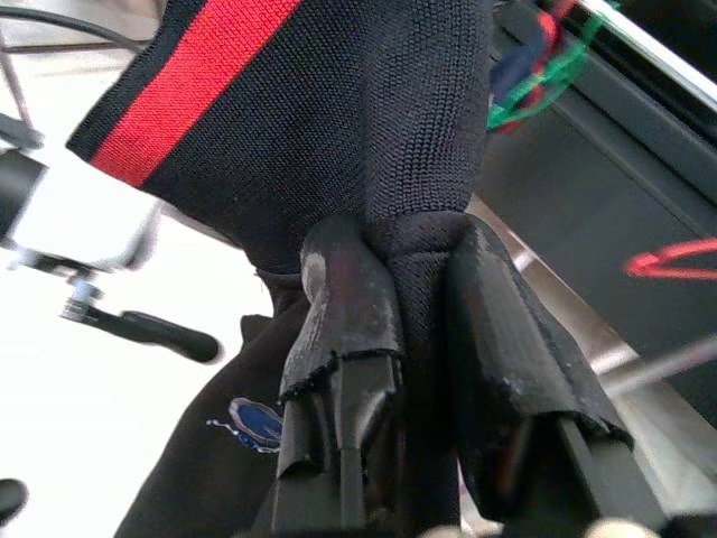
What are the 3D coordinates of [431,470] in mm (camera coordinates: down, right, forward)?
(31, 11, 67)

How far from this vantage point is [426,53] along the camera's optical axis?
85 mm

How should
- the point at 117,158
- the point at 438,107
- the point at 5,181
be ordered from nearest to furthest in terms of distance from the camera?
the point at 438,107
the point at 117,158
the point at 5,181

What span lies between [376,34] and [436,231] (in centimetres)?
4.5

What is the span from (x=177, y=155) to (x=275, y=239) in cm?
3.5

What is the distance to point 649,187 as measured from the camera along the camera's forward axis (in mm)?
942

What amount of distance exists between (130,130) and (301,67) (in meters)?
0.044

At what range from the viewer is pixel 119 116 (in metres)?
0.105

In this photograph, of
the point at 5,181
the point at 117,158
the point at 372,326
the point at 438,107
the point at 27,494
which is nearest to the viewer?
the point at 372,326

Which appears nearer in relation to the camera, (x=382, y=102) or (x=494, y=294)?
(x=494, y=294)

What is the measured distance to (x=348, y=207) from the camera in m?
0.115

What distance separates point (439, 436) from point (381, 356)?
0.060ft

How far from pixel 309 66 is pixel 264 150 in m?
0.023

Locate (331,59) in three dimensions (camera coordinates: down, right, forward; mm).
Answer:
(-44, -6, 99)

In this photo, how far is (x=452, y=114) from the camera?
85mm

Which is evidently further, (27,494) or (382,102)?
(27,494)

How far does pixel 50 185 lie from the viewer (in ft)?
0.692

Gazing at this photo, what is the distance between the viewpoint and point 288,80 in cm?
10.2

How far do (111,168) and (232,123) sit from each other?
1.33 inches

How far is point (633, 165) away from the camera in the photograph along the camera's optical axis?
0.948m

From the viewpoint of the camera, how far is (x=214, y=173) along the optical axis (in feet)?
0.375

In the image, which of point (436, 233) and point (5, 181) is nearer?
point (436, 233)

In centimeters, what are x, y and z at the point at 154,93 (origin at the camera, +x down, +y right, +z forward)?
(-3.8, -4.7, 10.3)
